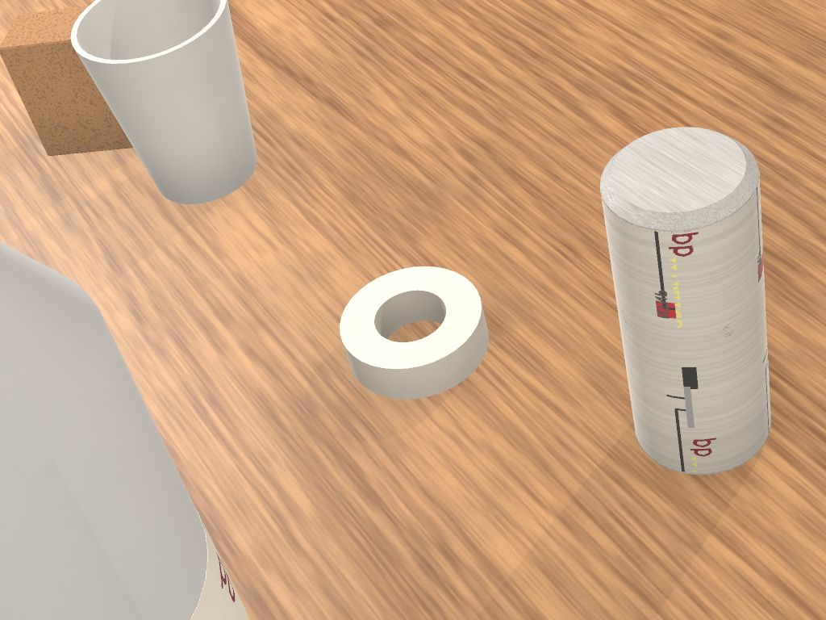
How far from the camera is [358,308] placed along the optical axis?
2.101 ft

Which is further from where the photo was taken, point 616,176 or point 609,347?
point 609,347

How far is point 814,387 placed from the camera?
22.89 inches

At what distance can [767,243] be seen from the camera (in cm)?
64.6

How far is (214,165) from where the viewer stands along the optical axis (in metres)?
0.73

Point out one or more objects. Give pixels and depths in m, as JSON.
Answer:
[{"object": "cup", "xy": [173, 90], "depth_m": 0.693}]

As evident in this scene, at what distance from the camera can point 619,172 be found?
49.1 centimetres

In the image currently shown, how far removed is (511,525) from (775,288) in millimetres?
163

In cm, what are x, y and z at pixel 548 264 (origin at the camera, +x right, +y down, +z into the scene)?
(6.2, -2.1, 66.5)

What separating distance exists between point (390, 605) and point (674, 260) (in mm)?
173

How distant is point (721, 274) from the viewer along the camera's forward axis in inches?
19.15

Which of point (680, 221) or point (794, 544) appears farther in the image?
point (794, 544)

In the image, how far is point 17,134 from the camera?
83.4 cm

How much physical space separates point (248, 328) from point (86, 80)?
0.19 meters

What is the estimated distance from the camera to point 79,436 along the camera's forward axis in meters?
0.31

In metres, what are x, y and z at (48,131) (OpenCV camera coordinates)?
(-0.201, -0.098, 0.797)

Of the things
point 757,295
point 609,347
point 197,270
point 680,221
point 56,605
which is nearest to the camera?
point 56,605

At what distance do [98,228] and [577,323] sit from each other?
0.27 m
